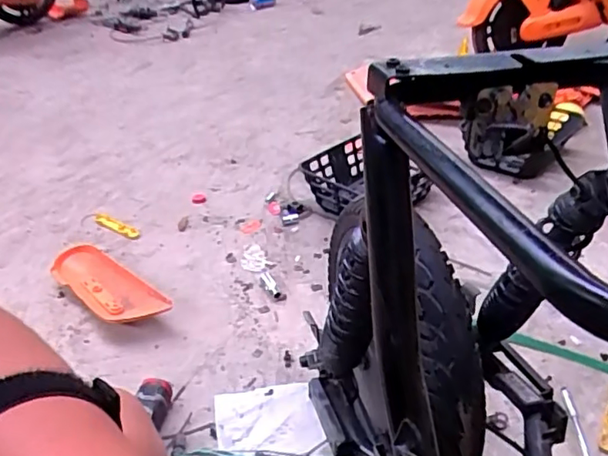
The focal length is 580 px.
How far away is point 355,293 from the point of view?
49.5cm

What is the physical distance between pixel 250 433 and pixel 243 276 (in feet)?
1.212

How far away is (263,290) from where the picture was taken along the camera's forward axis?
114.9 centimetres

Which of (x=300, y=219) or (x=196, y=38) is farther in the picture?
(x=196, y=38)

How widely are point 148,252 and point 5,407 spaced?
1014 millimetres

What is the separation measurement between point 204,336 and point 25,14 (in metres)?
1.714

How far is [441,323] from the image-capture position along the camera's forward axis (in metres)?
0.570

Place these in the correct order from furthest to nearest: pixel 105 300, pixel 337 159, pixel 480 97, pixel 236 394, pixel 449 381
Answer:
pixel 337 159
pixel 105 300
pixel 236 394
pixel 449 381
pixel 480 97

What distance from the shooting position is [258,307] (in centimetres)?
111.5

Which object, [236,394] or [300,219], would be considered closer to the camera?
[236,394]

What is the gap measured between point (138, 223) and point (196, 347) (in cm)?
39.8

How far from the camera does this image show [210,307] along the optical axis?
1122mm

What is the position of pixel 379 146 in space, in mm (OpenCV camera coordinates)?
(52, -56, 397)

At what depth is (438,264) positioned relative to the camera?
24.02 inches

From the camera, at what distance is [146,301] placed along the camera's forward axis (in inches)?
42.62

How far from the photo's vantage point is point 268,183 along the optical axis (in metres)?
1.454

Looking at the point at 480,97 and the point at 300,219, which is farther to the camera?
the point at 300,219

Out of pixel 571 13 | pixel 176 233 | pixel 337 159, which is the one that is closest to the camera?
pixel 176 233

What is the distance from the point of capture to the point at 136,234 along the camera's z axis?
126.9 cm

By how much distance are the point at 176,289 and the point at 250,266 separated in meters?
0.159

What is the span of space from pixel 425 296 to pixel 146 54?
4.839ft

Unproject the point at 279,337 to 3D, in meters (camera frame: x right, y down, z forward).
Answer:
(-0.045, 0.200, 1.052)

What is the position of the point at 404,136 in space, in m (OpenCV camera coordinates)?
(0.060, -0.055, 0.346)
